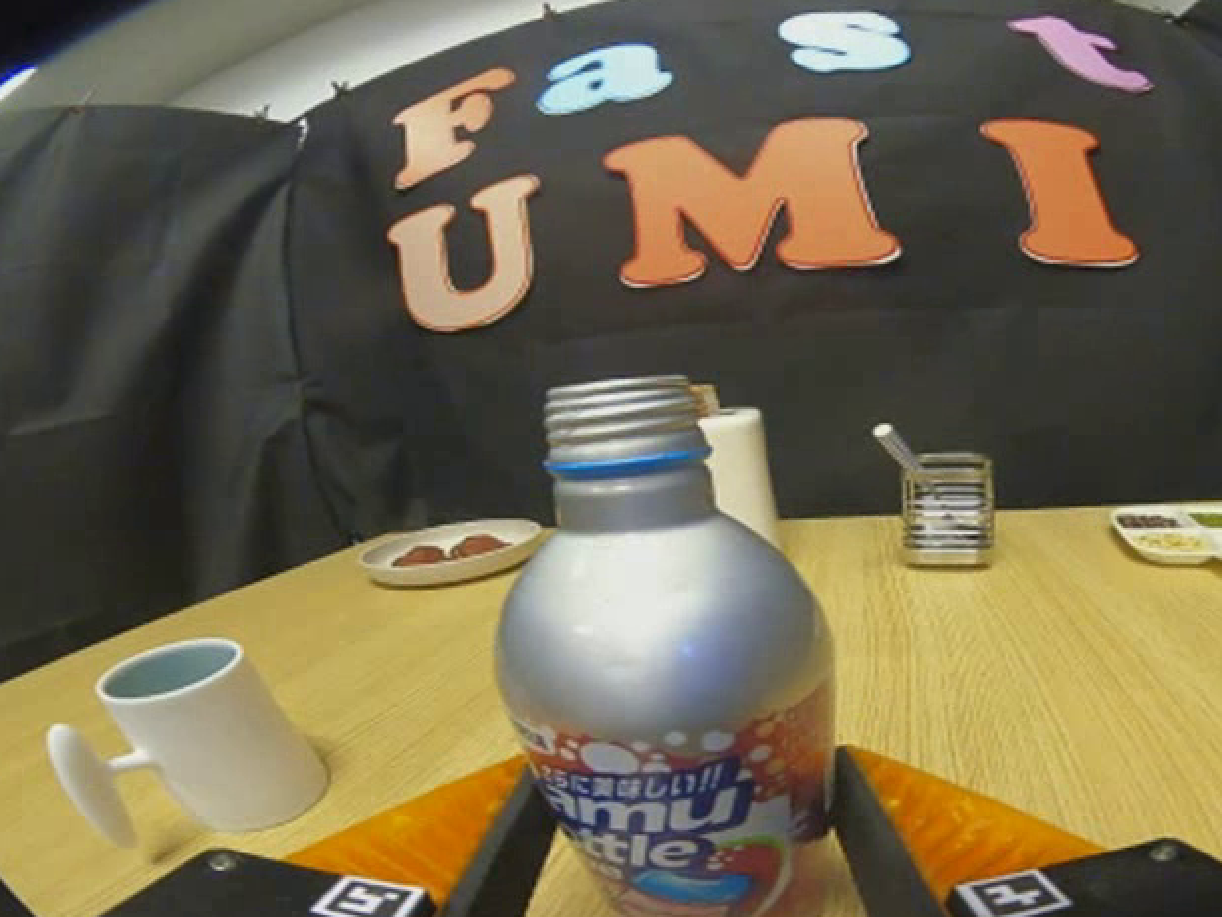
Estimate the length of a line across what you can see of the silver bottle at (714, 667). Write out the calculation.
Real size ≈ 6.2 cm
Edge pixels: (499, 673), (832, 665)
Size in the image = √((832 − 499)² + (673 − 665)²) = 333 px
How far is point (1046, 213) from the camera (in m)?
0.63
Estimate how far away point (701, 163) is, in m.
0.75
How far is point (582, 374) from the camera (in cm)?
90.5
